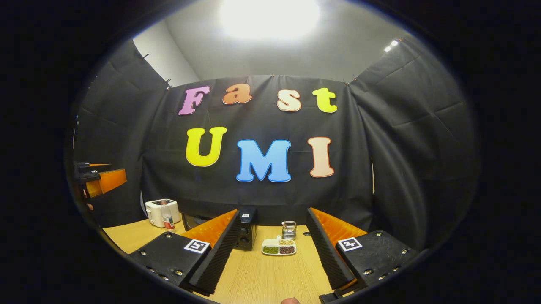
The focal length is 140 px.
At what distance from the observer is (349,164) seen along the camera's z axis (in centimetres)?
83.8

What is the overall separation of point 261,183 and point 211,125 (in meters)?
0.59

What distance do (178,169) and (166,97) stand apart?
933mm

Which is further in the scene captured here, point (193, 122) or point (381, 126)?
point (193, 122)

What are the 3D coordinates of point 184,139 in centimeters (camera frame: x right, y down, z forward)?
(-68.4, -14.1, 89.4)

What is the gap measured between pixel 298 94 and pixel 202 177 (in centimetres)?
100.3

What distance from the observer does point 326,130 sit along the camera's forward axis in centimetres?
89.5

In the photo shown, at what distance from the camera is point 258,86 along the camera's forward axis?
98.7 centimetres

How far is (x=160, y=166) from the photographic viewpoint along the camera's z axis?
0.84 meters

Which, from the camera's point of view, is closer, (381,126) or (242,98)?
(381,126)

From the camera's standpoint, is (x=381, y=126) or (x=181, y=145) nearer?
(x=381, y=126)

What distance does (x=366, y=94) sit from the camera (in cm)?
79.7

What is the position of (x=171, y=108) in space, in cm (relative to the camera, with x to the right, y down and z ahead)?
(-95.9, -50.6, 96.0)

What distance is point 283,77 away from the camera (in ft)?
3.38

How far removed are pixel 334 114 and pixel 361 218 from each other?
92.7cm

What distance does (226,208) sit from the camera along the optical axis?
80.3 centimetres

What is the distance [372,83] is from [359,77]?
0.18m

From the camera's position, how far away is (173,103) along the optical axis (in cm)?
97.2

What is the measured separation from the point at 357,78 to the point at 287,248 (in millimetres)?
1492

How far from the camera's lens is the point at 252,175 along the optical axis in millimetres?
831

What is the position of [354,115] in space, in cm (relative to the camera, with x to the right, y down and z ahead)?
(66.4, -36.0, 90.3)
